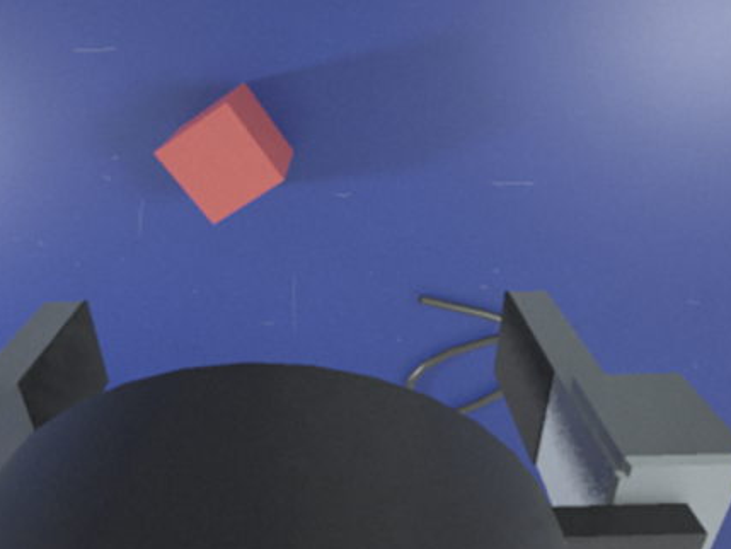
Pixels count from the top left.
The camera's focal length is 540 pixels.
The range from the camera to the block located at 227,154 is 0.26 m.
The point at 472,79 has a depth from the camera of 0.29 m.
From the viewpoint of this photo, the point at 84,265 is 0.34 m away.
